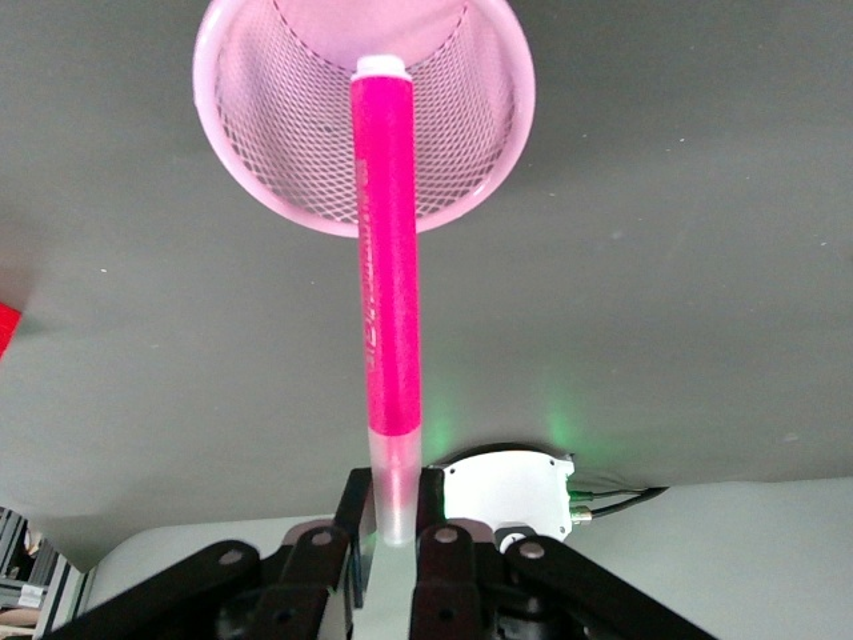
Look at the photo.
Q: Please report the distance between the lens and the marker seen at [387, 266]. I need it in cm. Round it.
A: Roughly 12 cm from the viewpoint.
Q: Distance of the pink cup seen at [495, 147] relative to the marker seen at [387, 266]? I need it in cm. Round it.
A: It comes to 6 cm.
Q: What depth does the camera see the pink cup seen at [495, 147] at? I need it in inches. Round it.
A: I'd say 6 in.
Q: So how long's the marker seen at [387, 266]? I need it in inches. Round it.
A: 5 in or so.
